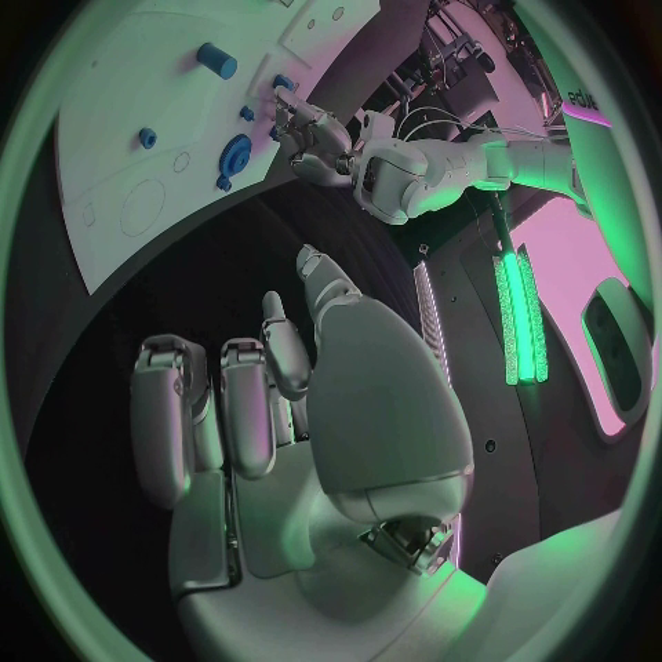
Prompt: Need to know the nearer one: point (338, 213) or point (419, 255).
Response: Point (338, 213).

Prompt: Say whether point (206, 174) sits closer to the lens than point (482, 386) does.
Response: Yes.

Prompt: I'm trying to figure out if point (225, 166) or point (479, 422) is closer to the camera. Which?
Response: Point (225, 166).

Prompt: camera to point (237, 133) distance pls
Response: 0.198 metres.

Prompt: what is distance between point (338, 213) and point (237, 133)
Response: 1.390 metres.

